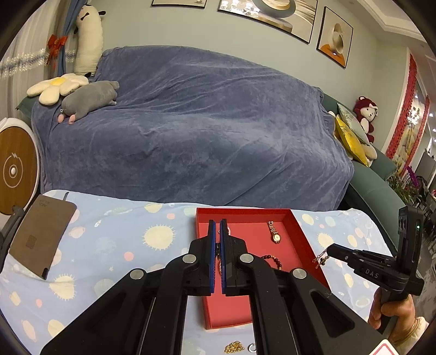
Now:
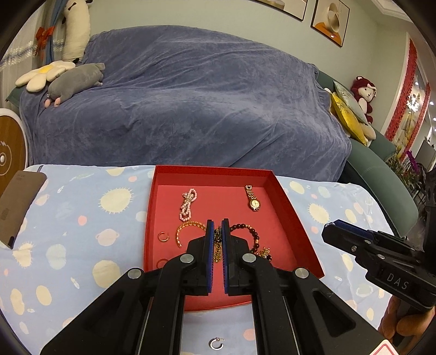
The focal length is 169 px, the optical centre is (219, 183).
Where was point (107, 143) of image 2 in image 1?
[125, 167]
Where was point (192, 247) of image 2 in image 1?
on the gripper
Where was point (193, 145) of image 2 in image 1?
[210, 174]
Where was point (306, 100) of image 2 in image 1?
[312, 125]
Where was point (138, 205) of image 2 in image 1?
[181, 242]
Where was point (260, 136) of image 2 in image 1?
[272, 165]
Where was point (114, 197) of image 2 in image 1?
[156, 234]
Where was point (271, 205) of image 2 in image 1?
[289, 237]
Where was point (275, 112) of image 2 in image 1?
[284, 140]
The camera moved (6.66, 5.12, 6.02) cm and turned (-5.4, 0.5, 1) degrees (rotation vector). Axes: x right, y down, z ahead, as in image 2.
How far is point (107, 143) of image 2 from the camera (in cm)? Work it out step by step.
Same point in image 1: (125, 167)
Lens distortion: too large to triangulate
Depth by eye ≈ 66.9 cm
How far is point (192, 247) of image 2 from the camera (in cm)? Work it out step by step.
Same point in image 1: it moves with the camera, so can't triangulate
Depth by eye ≈ 9.1 cm
